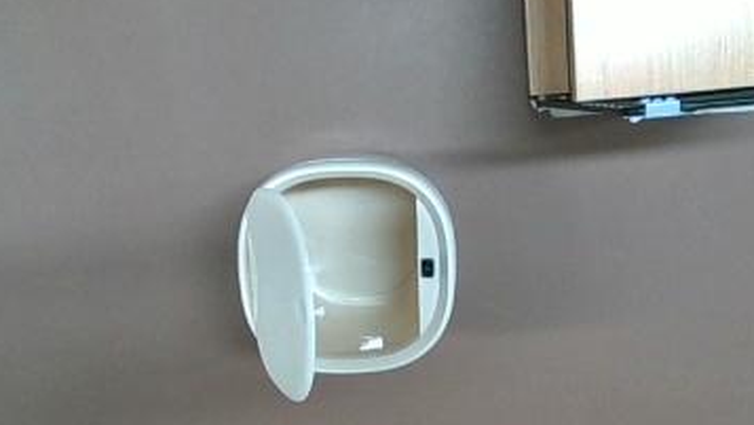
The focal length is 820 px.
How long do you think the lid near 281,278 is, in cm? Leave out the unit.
12.2
